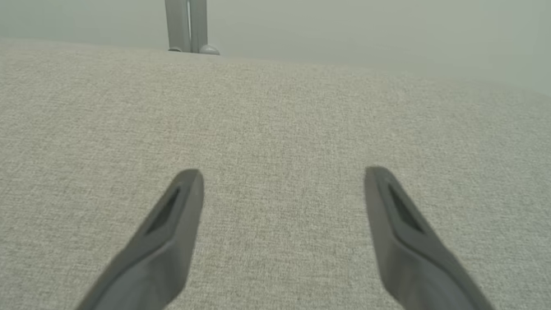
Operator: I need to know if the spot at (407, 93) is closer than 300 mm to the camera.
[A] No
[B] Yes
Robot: [A]
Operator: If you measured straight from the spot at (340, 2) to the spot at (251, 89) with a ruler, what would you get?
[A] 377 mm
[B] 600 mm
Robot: [A]
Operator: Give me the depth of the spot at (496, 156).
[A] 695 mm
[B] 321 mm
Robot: [B]
